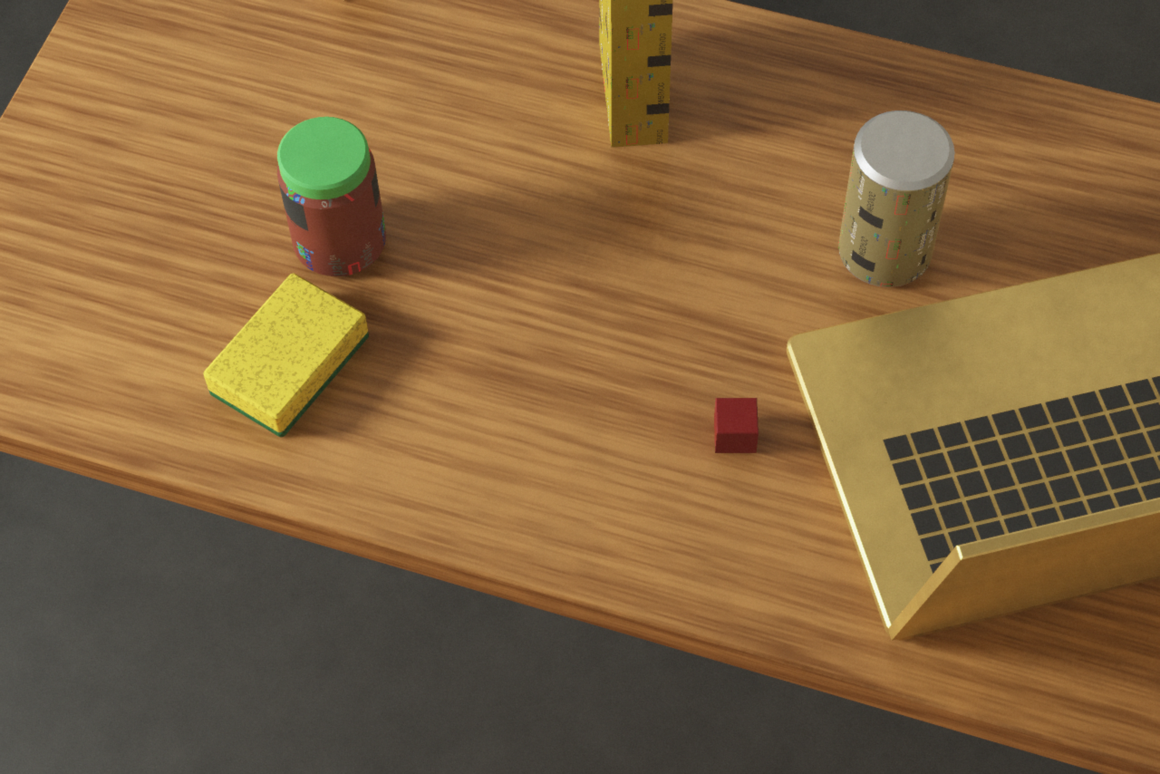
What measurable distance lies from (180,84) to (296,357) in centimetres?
28.1

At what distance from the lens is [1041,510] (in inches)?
54.68

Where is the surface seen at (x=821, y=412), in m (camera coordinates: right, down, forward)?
(0.162, 0.017, 1.430)

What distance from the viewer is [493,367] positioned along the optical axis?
146.6 cm

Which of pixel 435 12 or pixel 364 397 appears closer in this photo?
pixel 364 397

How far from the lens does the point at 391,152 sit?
1.56m

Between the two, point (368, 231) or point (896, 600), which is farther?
point (368, 231)

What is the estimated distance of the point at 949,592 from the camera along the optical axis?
4.054 feet

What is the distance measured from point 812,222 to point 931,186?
0.475 feet

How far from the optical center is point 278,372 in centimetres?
143.3

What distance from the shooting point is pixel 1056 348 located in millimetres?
1453

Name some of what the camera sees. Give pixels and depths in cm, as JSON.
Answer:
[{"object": "block", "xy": [736, 425], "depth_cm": 140.8}, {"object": "can", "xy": [895, 198], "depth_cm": 140.1}]

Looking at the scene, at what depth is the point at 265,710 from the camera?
2.09 meters

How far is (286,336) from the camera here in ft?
4.75

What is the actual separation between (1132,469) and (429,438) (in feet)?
1.53

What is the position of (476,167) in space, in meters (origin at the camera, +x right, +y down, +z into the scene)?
(-0.075, -0.160, 1.553)

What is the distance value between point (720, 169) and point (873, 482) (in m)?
0.28

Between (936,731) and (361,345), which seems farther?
(936,731)
